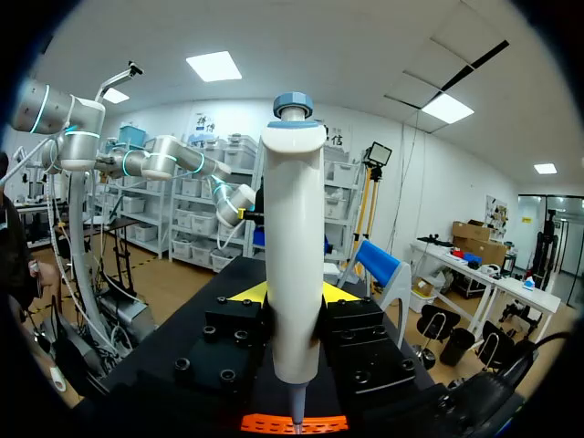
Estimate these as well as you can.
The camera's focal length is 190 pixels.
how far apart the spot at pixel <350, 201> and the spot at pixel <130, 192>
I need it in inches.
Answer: Approximately 147.4 in.
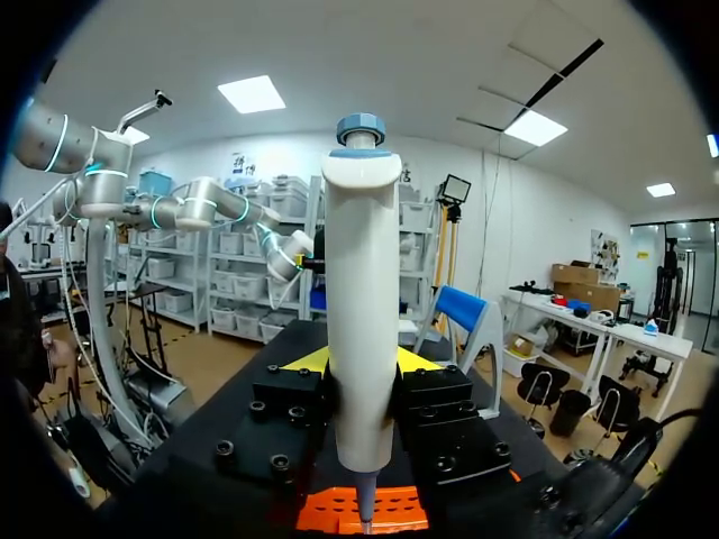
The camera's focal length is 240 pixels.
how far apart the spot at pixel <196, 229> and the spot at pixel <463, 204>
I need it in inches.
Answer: Approximately 109.5 in.
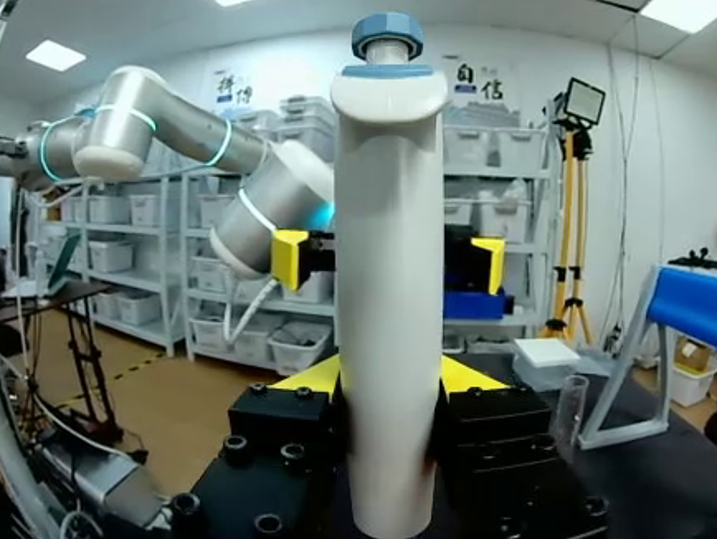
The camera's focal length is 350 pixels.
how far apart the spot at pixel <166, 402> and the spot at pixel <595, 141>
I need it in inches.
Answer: Approximately 133.2 in.
